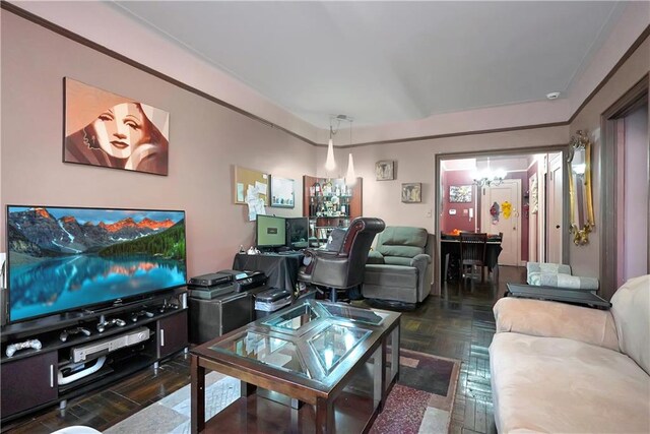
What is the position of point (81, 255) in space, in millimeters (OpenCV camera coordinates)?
(-1595, 253, 1980)

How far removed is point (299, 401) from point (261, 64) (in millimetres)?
2948

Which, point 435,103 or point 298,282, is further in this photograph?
point 435,103

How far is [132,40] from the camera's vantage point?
2434mm

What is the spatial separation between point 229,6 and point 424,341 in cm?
325

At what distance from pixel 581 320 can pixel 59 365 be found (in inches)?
121

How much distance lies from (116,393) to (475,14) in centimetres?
368

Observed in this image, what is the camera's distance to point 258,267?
3.39m

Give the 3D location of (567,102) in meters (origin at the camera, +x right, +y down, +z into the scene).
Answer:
(3.08, -1.46, 3.84)

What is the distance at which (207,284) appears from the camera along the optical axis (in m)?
2.74

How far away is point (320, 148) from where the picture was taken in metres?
5.38

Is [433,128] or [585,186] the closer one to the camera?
[585,186]

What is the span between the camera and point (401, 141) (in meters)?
4.89

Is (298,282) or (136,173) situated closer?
(136,173)

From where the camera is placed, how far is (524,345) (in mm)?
1651

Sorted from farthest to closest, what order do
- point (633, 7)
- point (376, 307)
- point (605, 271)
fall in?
point (376, 307) > point (605, 271) > point (633, 7)

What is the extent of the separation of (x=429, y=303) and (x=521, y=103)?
298 cm

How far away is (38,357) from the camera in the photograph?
1683 millimetres

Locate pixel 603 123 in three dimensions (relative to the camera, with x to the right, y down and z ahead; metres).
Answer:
(2.50, -0.84, 2.71)

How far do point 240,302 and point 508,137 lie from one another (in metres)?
4.12

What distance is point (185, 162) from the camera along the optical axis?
294 centimetres

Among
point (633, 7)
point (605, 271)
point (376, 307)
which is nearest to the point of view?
point (633, 7)

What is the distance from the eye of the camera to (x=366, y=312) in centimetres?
227
